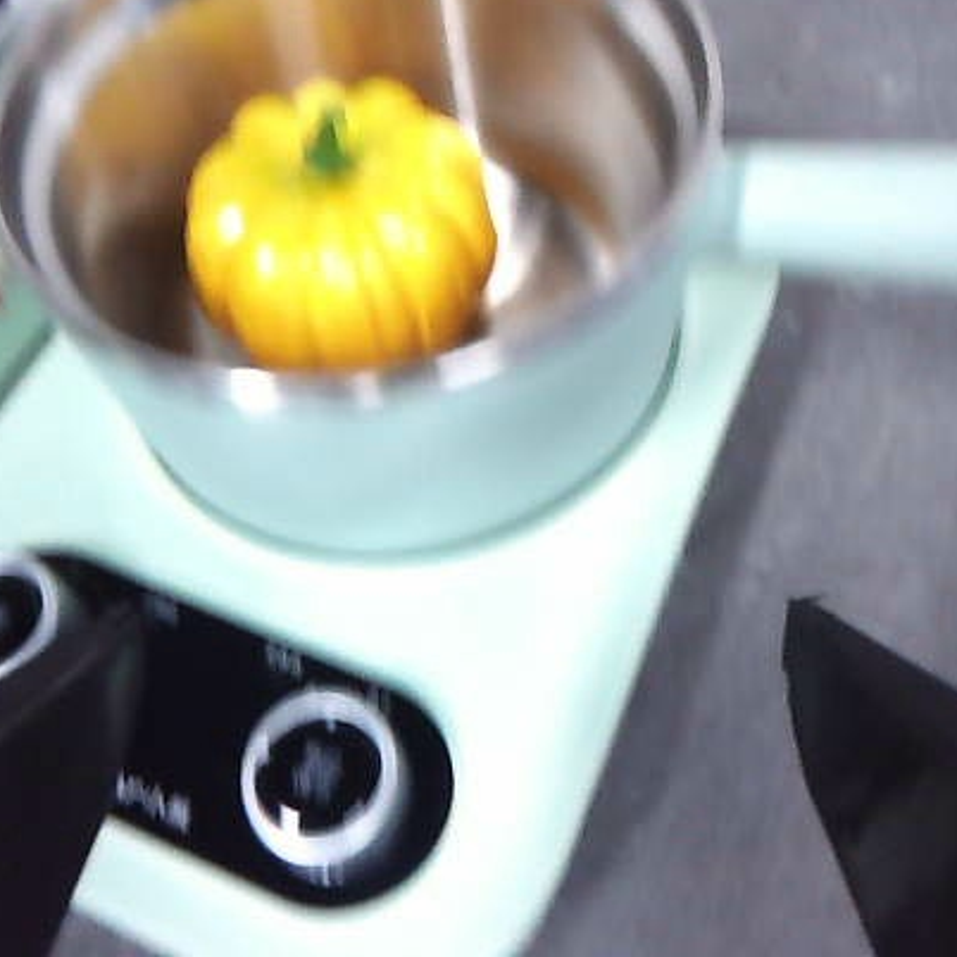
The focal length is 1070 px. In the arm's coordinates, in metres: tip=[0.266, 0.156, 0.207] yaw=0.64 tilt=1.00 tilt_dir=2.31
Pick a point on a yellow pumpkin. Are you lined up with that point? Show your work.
Yellow pumpkin: at (339, 229)
Spot straight below the gripper: (551, 870)
Offset right in the picture ≈ -0.038 m
Offset up in the picture ≈ 0.126 m
Picture right, in the arm's axes = (cos(yaw), sin(yaw)) = (cos(0.64), sin(0.64)) = (0.802, 0.597)
Picture up, in the arm's axes = (-sin(yaw), cos(yaw)) = (-0.597, 0.802)
Move = offset right · picture right + offset up · picture up = -0.038 · (0.802, 0.597) + 0.126 · (-0.597, 0.802) = (-0.106, 0.078) m
Target = tip + move = (0.266, 0.156) + (-0.106, 0.078) = (0.160, 0.234) m
Length of the move = √((-0.106)² + 0.078²) = 0.132 m
Lined up (within 0.02 m)? 0.132 ≥ 0.02, so no
